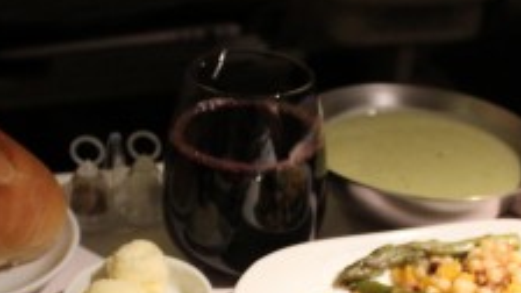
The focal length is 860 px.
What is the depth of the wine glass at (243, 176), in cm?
36.8
